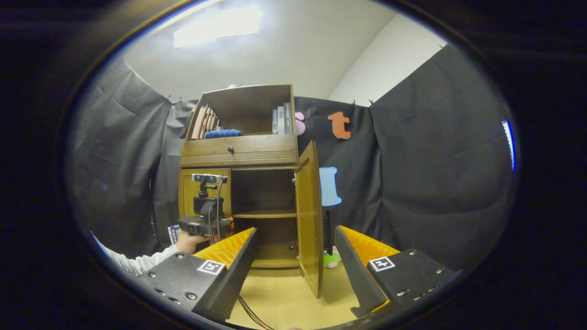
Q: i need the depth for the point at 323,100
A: 51.5 in.
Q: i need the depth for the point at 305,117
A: 48.0 in.
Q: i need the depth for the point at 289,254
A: 25.8 in.
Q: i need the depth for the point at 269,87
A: 31.0 in.
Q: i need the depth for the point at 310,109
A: 49.1 in.
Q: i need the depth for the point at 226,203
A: 22.6 in.
